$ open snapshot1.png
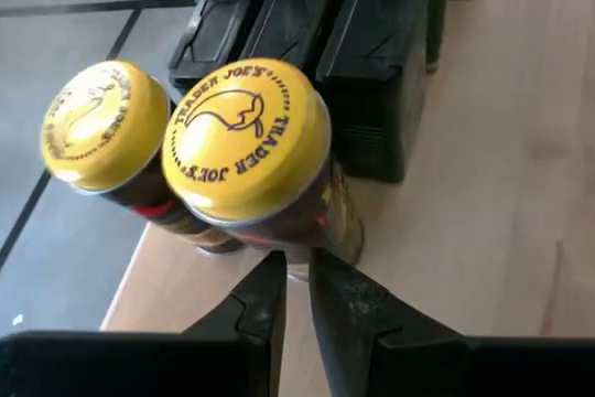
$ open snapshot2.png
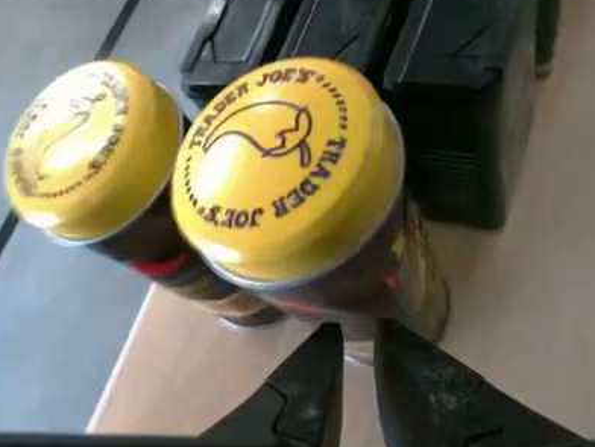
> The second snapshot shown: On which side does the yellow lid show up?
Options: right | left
left
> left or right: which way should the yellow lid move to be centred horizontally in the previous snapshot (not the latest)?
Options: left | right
right
